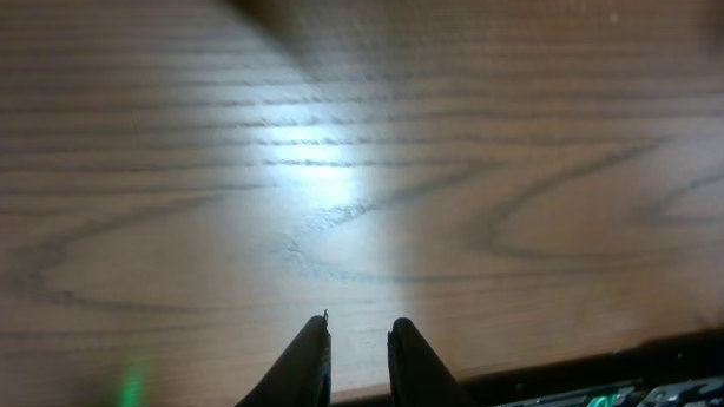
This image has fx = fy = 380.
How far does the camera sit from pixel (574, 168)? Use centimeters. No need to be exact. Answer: 17 cm
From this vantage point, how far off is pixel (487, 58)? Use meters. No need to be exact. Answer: 0.14 m
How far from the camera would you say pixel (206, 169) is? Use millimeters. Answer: 144 mm
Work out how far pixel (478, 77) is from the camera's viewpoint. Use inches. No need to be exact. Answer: 5 in
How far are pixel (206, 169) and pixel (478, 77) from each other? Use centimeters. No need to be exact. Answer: 11 cm
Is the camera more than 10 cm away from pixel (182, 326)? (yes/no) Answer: yes
